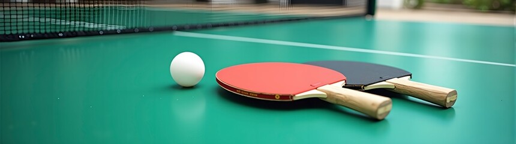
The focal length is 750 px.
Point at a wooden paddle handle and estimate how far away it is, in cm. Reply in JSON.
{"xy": [358, 101], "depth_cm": 78.1}
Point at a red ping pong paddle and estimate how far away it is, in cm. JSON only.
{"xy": [299, 85], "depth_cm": 83.4}
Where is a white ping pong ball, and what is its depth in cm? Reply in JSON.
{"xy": [187, 69], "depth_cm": 89.7}
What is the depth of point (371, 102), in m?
0.77
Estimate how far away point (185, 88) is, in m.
0.92
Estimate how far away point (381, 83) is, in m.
0.87
